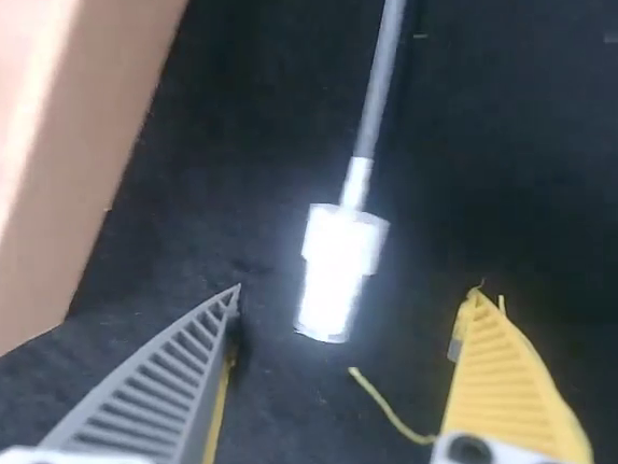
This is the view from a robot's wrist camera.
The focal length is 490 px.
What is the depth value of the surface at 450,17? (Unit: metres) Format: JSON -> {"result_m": 0.158}
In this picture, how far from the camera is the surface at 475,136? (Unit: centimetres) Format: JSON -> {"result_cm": 16.0}
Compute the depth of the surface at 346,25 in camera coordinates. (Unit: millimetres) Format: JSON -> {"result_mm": 165}
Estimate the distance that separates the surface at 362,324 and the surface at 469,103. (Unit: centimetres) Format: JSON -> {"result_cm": 8.2}
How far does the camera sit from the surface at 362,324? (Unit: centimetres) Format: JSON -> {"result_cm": 17.2}
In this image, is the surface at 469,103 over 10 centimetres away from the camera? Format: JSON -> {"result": true}
